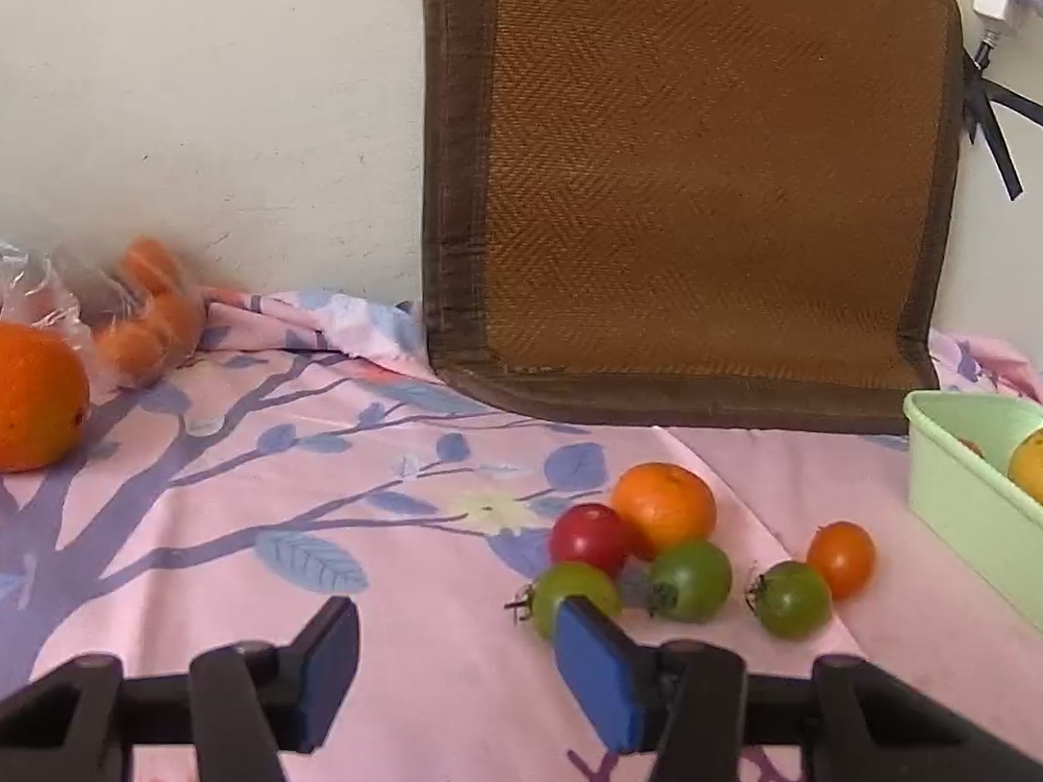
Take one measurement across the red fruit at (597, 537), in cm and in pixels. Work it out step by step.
Actual size ≈ 2.9 cm
Edges: (552, 526), (632, 547)
Apparent size = √((632 − 552)² + (547 − 526)²) = 83 px
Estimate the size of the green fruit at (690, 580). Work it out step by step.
Actual size ≈ 2.8 cm
Edges: (690, 541), (690, 622)
Apparent size = 622 − 541 = 81 px
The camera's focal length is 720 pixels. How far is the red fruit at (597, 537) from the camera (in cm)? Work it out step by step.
Depth = focal length × actual size ÷ apparent size = 720 × 2.9 ÷ 83 = 25.2 cm
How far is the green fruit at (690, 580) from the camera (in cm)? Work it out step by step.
Depth = focal length × actual size ÷ apparent size = 720 × 2.8 ÷ 81 = 24.9 cm
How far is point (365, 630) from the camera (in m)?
0.22
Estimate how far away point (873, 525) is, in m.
0.32
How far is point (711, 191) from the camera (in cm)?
40.9
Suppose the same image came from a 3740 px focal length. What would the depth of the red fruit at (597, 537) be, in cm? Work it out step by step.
Depth = focal length × actual size ÷ apparent size = 3740 × 2.9 ÷ 83 = 130.7 cm
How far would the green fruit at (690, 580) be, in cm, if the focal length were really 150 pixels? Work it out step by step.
Depth = focal length × actual size ÷ apparent size = 150 × 2.8 ÷ 81 = 5.2 cm
